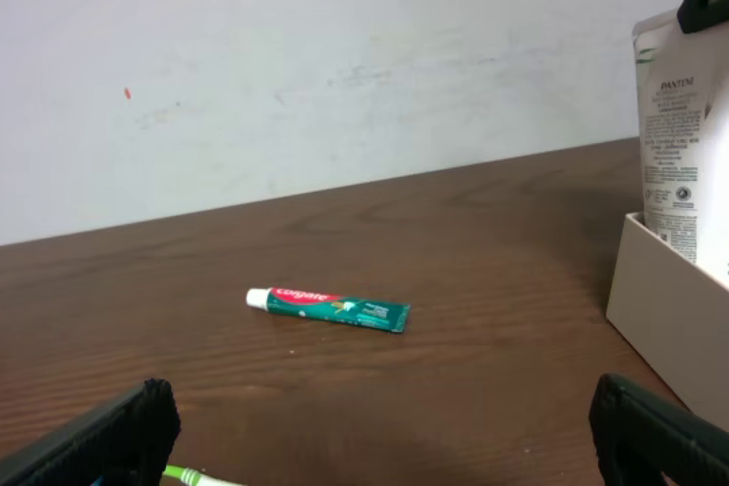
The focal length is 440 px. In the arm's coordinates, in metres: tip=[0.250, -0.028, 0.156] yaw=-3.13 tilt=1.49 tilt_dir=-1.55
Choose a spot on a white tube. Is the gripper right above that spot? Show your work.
White tube: at (695, 65)
Where the gripper would land: below the image
Offset right in the image ≈ 0.174 m
Offset up in the image ≈ 0.182 m
Image right, in the arm's axes = (cos(yaw), sin(yaw)) = (cos(-3.13), sin(-3.13)) = (-1.000, -0.012)
Image up, in the arm's axes = (-sin(yaw), cos(yaw)) = (0.012, -1.000)
Move = offset right * image right + offset up * image up = 0.174 * (-1.000, -0.012) + 0.182 * (0.012, -1.000) = (-0.172, -0.184) m
Goal = tip + move = (0.250, -0.028) + (-0.172, -0.184) = (0.078, -0.212) m
Length of the move = sqrt((-0.172)^2 + (-0.184)^2) = 0.252 m
Lined up (within 0.02 m)? 0.252 >= 0.02, so no
